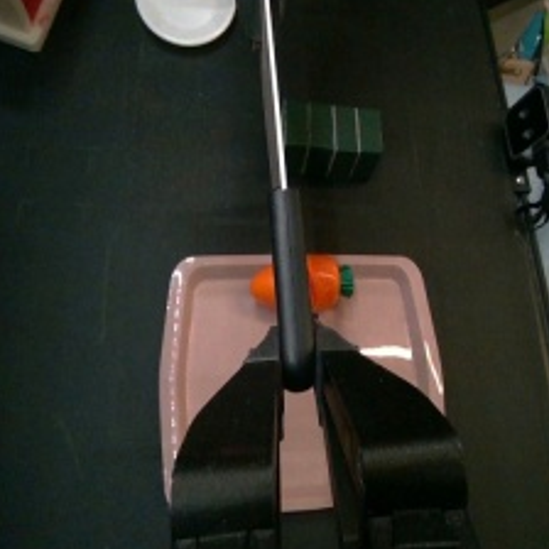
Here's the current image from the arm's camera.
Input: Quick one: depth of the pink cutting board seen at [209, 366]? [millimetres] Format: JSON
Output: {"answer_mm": 294}
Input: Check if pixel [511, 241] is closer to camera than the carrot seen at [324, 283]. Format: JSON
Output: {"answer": false}
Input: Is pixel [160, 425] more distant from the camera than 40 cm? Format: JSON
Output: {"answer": false}
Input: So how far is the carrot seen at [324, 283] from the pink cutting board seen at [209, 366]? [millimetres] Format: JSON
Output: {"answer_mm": 100}
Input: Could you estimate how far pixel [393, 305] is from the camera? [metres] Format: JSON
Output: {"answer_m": 0.322}
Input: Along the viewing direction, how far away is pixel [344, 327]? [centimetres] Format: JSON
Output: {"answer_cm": 31.2}
